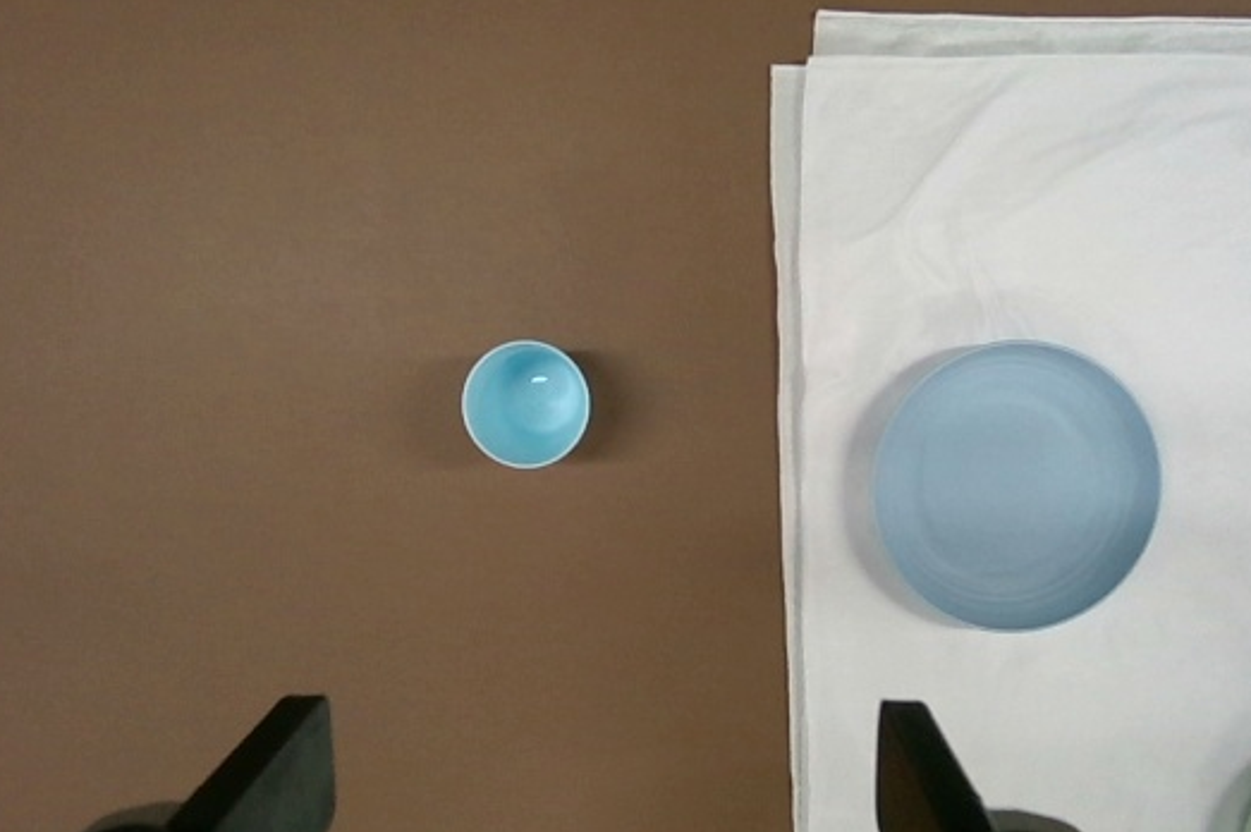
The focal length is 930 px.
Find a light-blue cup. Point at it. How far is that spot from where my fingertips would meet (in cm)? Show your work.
Where the fingertips would meet: at (604, 755), depth ≈ 16.4 cm
Light-blue cup: at (525, 388), depth ≈ 62.2 cm
Forward = object depth - fingertip depth = 62.2 - 16.4 = 45.8 cm
Right of the fingertips ≈ -8.2 cm
Down from the fingertips ≈ -7.3 cm
Total distance = sqrt(forward^2 + right^2 + down^2) = sqrt(45.8^2 + (-8.2)^2 + (-7.3)^2) = 47.1 cm
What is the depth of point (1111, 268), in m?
0.632
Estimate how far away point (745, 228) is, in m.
0.631
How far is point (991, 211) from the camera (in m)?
0.628
